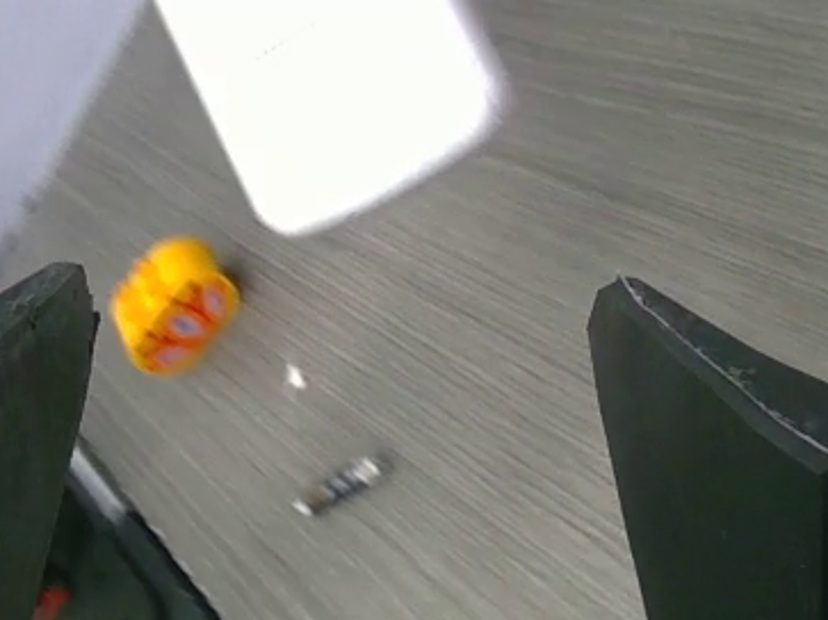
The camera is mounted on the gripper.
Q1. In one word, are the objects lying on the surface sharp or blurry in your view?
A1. Blurry

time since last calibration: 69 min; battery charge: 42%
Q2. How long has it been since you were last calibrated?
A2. It has been 69 minutes since my last calibration.

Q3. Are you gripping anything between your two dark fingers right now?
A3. No, there is nothing held between my fingers.

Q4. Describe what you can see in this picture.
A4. Two dark gripper fingers frame a grey, streaky surface with a white round-cornered object, a yellow and orange item, a small cylinder and a tiny white scrap on it.

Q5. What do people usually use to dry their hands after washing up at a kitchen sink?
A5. A hand towel

Q6. Verify: width of the orange block seen at column 174, row 304 > 3 centimeters? Write 1 for yes and 0 for no.
A6. 1

Q7. Compute the depth of the orange block seen at column 174, row 304 in camera coordinates.
A7. 47.1 centimeters

